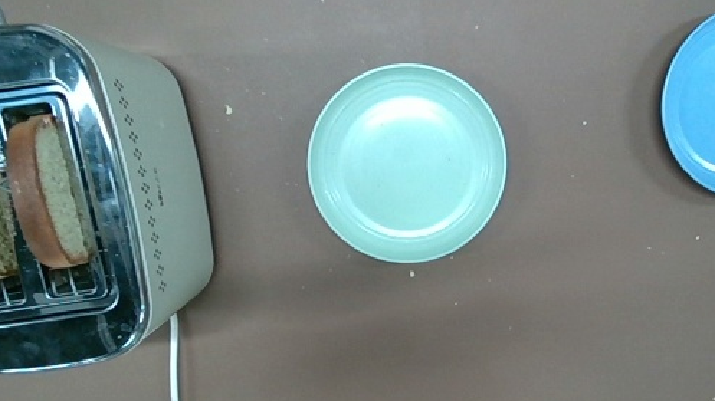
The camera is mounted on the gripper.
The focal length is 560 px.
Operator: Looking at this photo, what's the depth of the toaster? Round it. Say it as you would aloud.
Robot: Sixteen inches
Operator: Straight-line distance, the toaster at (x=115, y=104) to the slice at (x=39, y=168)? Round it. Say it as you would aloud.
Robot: Three inches
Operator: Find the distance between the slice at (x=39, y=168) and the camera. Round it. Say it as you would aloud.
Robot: Fourteen inches
